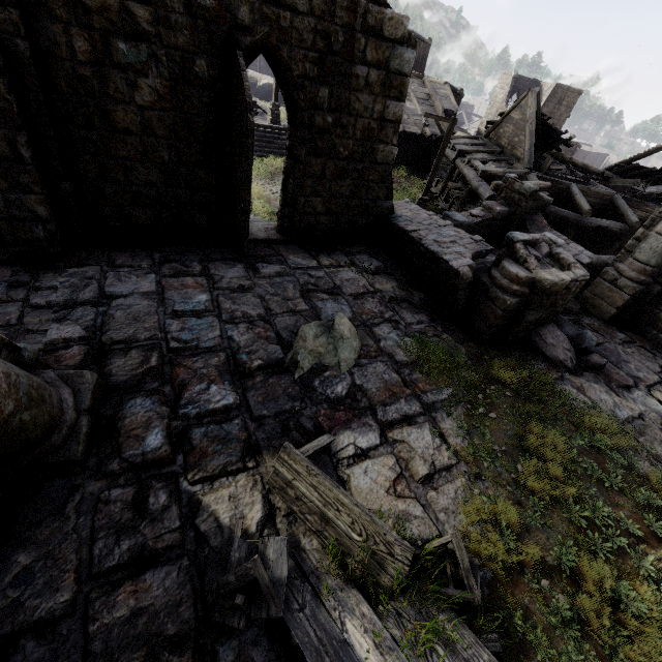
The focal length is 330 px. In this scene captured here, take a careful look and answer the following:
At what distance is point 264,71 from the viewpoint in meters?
42.5

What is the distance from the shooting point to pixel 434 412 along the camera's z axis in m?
5.60

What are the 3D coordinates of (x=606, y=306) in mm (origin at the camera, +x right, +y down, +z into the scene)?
(7775, -686, 9336)

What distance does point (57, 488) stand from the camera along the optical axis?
362cm

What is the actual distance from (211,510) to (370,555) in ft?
6.05

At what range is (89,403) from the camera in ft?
12.7

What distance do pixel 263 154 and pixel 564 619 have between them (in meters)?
22.8

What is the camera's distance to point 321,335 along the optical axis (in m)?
6.09

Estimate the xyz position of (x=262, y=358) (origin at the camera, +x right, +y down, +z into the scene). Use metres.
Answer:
(-1.18, 0.47, 5.66)

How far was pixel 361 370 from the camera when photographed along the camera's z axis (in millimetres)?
5961

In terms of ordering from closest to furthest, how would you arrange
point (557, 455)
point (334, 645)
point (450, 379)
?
point (334, 645) → point (557, 455) → point (450, 379)

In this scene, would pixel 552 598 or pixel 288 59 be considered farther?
pixel 288 59

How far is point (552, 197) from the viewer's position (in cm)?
1695

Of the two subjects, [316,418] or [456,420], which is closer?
[316,418]

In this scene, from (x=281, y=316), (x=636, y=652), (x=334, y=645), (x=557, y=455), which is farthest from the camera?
(x=281, y=316)

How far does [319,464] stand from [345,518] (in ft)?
3.02

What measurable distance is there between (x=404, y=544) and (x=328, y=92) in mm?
8262

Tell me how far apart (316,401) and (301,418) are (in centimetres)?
39

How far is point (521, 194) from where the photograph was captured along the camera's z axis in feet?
38.1

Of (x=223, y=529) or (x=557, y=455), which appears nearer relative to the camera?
(x=223, y=529)

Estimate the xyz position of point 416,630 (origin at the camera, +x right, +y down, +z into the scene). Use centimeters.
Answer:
(80, 279, 309)

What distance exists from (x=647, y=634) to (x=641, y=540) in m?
1.27

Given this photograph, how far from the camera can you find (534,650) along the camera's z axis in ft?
11.3
